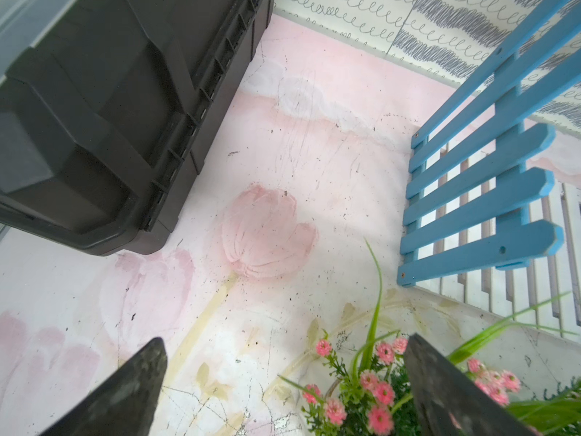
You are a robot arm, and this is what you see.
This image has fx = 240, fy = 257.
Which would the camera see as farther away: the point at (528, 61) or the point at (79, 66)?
point at (528, 61)

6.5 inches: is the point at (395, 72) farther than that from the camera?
yes

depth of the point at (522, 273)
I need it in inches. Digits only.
11.9

